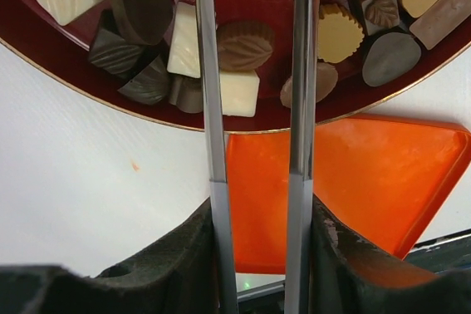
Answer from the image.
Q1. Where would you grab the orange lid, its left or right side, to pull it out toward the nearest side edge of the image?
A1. right

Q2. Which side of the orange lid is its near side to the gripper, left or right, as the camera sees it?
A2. left

